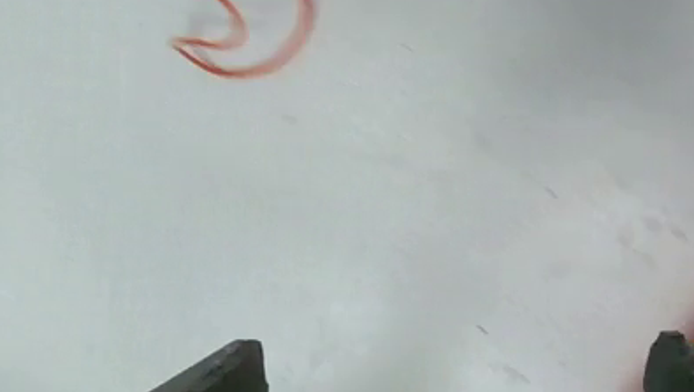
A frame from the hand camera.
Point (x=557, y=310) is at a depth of 12 inches.
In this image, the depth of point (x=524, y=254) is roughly 11 inches.
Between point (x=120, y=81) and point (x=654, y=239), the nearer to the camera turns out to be point (x=654, y=239).
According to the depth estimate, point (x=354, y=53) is 11 inches from the camera.
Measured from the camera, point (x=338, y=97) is 11 inches away.
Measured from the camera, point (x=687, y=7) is 9 inches away.
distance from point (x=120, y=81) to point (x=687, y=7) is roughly 8 inches
